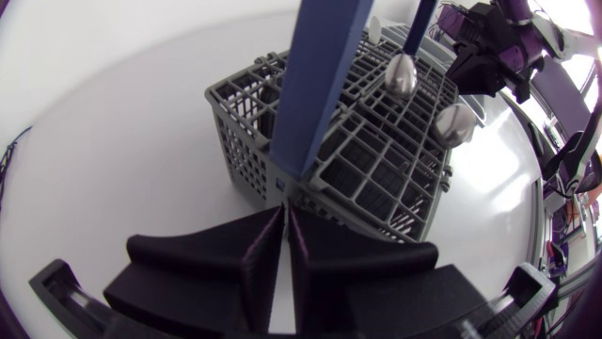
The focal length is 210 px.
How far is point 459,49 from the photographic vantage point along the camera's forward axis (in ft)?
0.719

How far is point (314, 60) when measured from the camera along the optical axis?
0.201 ft

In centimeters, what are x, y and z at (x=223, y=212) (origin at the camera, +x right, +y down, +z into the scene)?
(-6.8, 5.8, 19.9)

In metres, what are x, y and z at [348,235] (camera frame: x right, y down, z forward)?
(0.018, 0.026, 0.062)

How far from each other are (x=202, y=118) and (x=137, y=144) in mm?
99

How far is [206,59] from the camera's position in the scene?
356 millimetres

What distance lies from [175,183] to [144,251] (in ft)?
0.645

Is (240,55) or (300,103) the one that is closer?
(300,103)

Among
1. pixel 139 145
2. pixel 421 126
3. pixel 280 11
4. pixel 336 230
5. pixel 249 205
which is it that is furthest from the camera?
pixel 280 11

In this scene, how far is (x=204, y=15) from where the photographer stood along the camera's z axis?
1.401ft

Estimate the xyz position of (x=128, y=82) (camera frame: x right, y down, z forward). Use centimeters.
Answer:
(-31.5, -13.7, 30.4)

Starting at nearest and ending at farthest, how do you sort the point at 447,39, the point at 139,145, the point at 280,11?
1. the point at 139,145
2. the point at 280,11
3. the point at 447,39

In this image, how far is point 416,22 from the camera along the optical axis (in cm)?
16.6

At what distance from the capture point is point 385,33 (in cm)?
45.8

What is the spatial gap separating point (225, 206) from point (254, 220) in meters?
0.135

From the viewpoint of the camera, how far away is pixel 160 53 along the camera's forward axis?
0.370 metres

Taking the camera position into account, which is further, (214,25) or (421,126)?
(214,25)

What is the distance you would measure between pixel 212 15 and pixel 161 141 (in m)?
0.400

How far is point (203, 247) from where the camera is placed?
0.046m

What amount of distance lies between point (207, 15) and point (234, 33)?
104 mm

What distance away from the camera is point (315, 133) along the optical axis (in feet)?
0.256

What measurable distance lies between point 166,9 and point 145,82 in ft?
0.687

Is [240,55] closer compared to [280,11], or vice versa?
[240,55]
